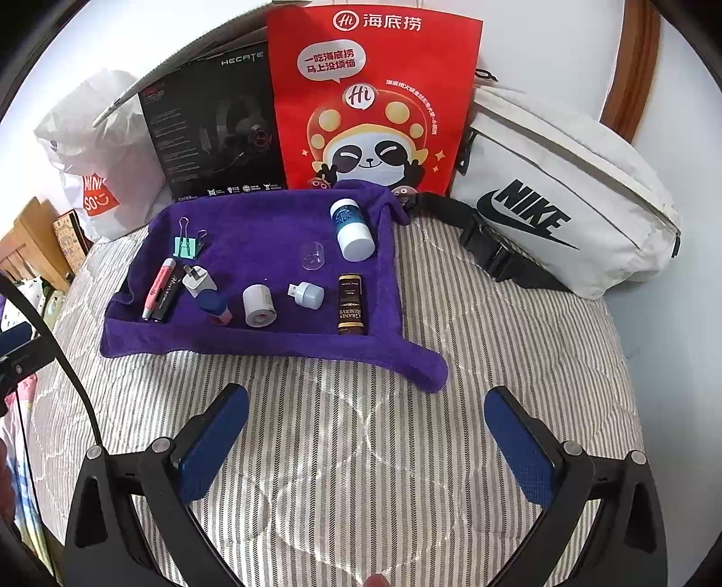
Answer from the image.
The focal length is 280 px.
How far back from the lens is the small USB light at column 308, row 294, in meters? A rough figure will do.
0.26 m
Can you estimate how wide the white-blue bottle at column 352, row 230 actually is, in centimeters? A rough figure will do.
3 cm
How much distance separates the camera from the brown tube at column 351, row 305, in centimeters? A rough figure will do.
26 cm
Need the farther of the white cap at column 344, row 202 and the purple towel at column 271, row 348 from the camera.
The white cap
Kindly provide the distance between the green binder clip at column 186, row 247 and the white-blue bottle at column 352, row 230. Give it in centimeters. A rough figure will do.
22 cm
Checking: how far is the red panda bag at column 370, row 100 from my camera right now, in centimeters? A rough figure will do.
25 cm
